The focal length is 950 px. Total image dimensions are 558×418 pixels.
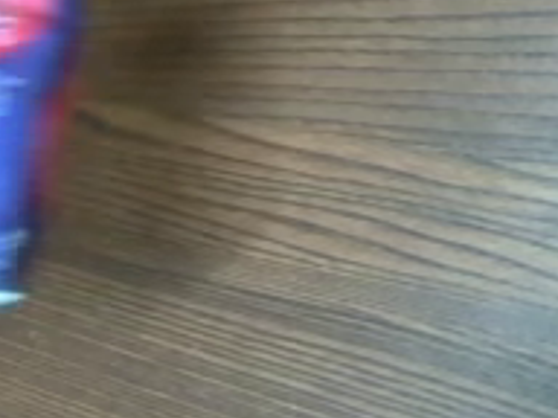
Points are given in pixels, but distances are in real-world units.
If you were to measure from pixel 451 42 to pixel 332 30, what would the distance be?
0.054m

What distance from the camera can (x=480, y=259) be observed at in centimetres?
38.0

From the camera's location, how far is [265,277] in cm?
42.1

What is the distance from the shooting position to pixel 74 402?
46.3 cm

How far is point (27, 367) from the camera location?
0.476 meters

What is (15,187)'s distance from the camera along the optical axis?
0.300m

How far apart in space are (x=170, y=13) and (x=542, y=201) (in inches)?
7.69

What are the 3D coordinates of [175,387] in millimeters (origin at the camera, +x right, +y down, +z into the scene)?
(-47, 80, 440)

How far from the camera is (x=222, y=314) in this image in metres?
0.430

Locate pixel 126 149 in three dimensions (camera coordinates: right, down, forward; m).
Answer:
(-0.073, -0.029, 0.455)

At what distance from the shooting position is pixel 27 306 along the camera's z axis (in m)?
0.478

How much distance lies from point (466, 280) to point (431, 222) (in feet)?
0.089

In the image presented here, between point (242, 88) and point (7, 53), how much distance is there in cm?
14.7

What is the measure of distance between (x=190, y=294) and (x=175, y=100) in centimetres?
9.1

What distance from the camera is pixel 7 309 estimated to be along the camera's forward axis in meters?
0.483

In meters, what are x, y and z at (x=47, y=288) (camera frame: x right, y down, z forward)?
(-0.114, 0.038, 0.472)

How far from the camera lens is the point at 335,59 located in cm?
40.9

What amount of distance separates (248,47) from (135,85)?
6.3cm
